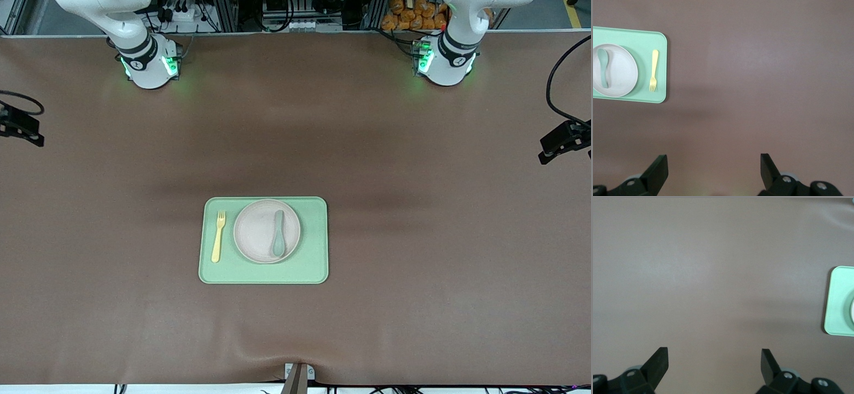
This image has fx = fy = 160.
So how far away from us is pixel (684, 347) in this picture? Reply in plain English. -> Depth: 61.9 cm.
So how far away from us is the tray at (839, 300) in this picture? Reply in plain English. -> Depth: 60.2 cm.
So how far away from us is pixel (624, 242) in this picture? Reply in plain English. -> Depth: 58.8 cm.
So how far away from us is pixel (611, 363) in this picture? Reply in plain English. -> Depth: 62.2 cm.
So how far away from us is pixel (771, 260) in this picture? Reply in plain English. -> Depth: 59.5 cm.
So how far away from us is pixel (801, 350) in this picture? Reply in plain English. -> Depth: 62.0 cm.
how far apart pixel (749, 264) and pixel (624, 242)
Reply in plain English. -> About 47.9 cm, straight-line.
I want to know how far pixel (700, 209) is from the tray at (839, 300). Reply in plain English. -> Around 63.0 cm.
